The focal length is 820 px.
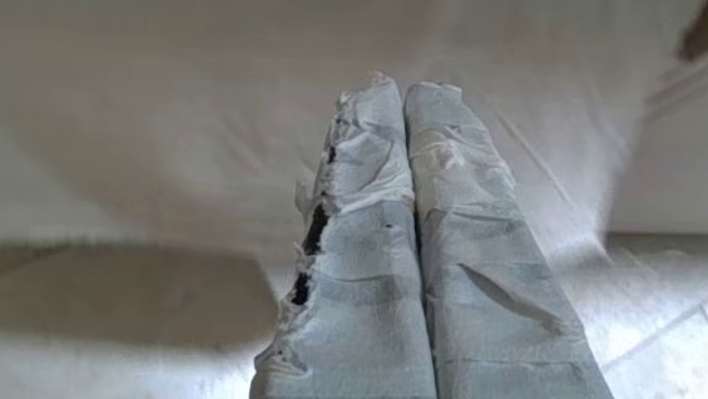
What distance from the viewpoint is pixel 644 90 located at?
44.1 centimetres

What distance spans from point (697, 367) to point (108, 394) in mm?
633

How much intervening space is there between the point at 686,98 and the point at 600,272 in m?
0.433

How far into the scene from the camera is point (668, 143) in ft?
1.916

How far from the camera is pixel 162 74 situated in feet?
1.077

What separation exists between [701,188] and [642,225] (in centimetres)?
14.3

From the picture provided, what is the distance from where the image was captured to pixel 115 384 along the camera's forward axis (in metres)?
0.688

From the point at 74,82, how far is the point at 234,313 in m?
0.449

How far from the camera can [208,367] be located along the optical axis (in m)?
0.719

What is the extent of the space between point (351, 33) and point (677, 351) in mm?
708

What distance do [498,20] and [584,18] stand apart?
4.9 centimetres

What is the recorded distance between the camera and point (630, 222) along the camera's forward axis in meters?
0.835

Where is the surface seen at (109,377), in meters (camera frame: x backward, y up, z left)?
(-0.688, -0.149, 0.207)

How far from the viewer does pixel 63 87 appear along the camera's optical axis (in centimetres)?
31.6

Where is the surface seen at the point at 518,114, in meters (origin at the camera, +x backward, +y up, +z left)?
(-0.411, 0.043, -0.083)

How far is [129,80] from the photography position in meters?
0.325

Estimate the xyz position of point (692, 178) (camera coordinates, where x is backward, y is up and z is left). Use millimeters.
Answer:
(-681, 18, -282)

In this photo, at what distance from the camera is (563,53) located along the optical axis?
399mm
